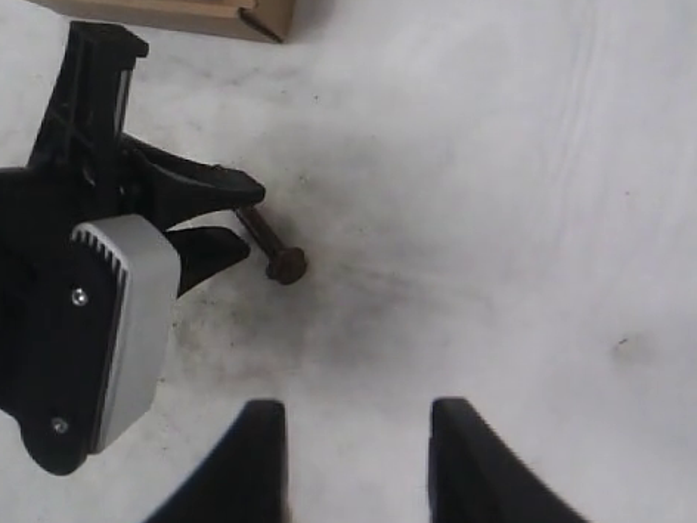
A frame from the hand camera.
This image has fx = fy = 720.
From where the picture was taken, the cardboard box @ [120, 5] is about 35 cm away.
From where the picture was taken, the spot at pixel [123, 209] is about 26 cm away.
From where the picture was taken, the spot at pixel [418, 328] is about 32 cm away.
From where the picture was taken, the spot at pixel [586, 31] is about 31 cm away.
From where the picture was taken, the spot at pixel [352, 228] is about 34 cm away.
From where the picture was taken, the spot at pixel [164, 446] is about 37 cm away.
